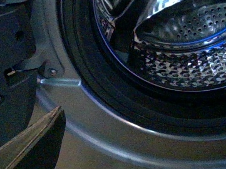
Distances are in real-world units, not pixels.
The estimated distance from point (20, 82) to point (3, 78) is 2.4 centimeters.
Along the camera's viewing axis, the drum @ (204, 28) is 68.4 centimeters out.
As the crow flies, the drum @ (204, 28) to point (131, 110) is 43.0 centimeters.
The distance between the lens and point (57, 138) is 9.5 centimeters.
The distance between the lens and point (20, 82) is 29.6 centimeters.
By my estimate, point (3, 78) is 27.4 centimeters from the camera.
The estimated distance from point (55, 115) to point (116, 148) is 33.4 centimeters.
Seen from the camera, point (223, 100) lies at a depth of 40.8 centimeters.
